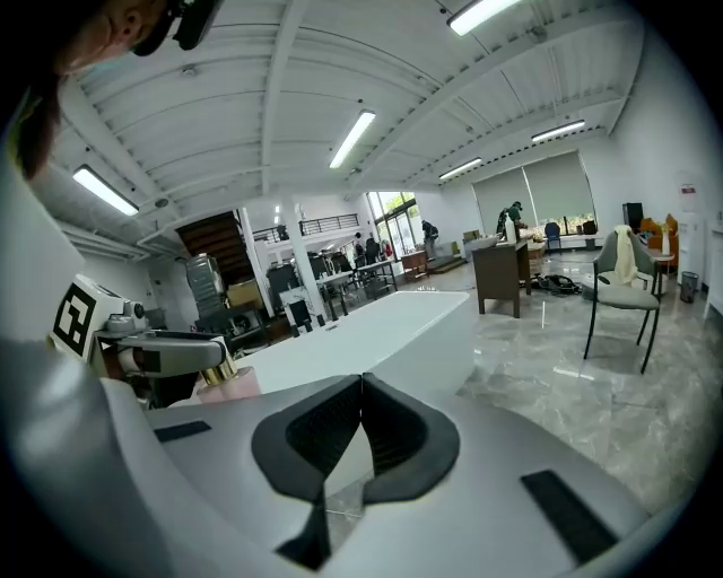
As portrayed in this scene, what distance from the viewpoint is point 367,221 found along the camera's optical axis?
5653mm

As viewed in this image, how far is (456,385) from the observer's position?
900 millimetres

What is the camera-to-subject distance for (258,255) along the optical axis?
3.743 metres

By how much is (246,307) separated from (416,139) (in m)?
4.093

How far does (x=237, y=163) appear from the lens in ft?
5.796

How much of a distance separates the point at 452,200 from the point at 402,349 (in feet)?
19.614

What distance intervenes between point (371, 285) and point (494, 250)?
282.6 centimetres

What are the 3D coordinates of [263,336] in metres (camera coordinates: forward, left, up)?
(2.588, 1.648, -0.768)

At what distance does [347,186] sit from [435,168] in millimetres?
2251

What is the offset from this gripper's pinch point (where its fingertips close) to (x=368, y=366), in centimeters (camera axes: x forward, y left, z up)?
(47.8, -3.1, -21.7)

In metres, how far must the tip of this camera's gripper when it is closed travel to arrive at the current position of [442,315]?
0.802

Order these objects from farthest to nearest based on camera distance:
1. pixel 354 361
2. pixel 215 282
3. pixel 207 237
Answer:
pixel 207 237 > pixel 215 282 > pixel 354 361

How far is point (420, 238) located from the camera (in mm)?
5415

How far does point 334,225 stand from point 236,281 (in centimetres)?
383.0

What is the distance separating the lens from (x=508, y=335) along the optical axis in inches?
46.84

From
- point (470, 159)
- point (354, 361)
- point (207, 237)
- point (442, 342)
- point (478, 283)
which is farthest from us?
point (470, 159)

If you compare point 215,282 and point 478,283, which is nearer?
point 478,283

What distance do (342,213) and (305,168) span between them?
10.749 feet

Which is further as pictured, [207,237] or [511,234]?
[207,237]

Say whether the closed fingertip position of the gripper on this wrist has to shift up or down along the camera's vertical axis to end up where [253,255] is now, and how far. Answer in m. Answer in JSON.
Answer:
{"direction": "up", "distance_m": 0.725}

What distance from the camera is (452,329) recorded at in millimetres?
830

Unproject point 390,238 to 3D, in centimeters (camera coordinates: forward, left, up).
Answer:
(570.1, -96.5, 180.6)

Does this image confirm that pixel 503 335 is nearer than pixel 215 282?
Yes

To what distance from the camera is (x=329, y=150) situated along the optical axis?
2317mm

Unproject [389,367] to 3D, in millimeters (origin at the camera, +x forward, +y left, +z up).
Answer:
(610, -101, -288)

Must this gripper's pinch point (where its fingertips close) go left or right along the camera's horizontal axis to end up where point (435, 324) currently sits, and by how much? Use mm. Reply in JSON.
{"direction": "right", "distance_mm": 344}

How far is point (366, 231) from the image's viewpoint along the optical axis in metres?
5.753
